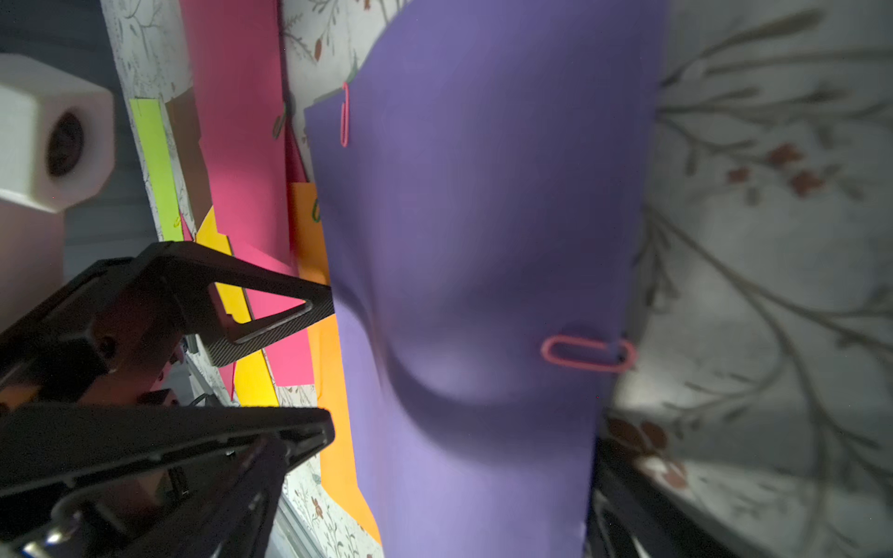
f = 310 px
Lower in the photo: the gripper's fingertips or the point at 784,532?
the point at 784,532
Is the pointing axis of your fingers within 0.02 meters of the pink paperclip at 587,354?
no
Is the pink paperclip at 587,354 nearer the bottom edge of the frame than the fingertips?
no
